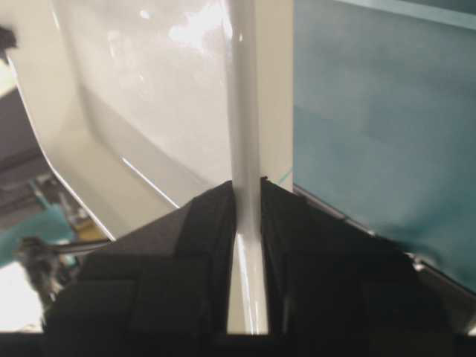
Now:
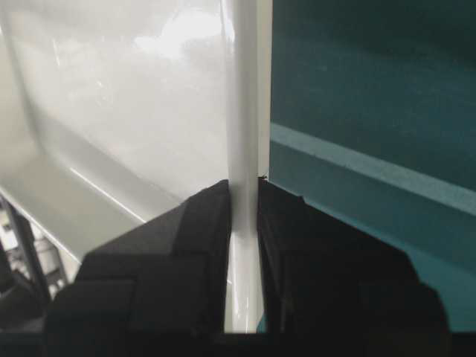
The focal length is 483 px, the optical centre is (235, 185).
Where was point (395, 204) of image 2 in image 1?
out of view
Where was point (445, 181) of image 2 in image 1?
out of view
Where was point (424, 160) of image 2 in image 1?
out of view
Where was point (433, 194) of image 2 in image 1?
out of view
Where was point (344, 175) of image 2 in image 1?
out of view
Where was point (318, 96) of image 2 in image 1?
out of view
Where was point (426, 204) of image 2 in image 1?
out of view
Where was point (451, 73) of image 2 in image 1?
out of view
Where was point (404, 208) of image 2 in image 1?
out of view
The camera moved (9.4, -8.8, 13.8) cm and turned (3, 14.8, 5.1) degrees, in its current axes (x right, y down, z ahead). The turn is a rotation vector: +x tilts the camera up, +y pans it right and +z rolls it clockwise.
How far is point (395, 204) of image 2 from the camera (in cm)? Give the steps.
In image 1: out of view, so can't triangulate
Estimated depth ≈ 24.2 cm
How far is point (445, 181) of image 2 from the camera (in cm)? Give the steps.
In image 1: out of view, so can't triangulate
Estimated depth ≈ 21.8 cm
